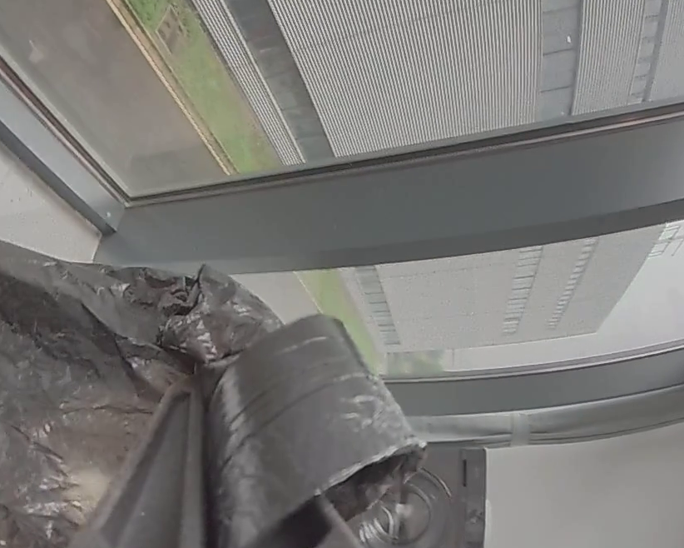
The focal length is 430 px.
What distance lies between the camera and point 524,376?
204.7 cm

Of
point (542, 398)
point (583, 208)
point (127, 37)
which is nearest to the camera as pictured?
point (127, 37)

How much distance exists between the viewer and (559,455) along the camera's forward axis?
6.961ft

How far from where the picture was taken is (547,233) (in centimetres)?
64.1

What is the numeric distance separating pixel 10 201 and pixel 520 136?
843mm

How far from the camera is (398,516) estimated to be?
2.055m

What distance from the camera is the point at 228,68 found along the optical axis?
51.9 cm

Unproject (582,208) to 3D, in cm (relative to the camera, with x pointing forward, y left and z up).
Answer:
(62.1, -35.3, 7.8)

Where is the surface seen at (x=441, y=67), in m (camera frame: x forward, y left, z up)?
(0.531, -0.141, 0.257)

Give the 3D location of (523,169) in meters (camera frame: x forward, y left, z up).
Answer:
(0.664, -0.287, 0.147)

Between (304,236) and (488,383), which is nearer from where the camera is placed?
(304,236)

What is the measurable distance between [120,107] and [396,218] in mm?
467

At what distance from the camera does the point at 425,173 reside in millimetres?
694

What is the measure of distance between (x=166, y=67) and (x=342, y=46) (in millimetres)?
248

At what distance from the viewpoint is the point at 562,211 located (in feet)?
2.053

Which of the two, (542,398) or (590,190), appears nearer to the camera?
(590,190)

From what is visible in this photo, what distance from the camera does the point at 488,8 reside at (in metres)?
0.457

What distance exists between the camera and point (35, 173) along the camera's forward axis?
0.607 meters

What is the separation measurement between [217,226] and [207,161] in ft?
0.387

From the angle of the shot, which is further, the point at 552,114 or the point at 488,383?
the point at 488,383

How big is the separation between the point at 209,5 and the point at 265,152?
0.906 feet

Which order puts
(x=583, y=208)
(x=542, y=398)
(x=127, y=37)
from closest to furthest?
(x=127, y=37) → (x=583, y=208) → (x=542, y=398)

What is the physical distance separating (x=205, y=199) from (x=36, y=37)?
1.351 ft
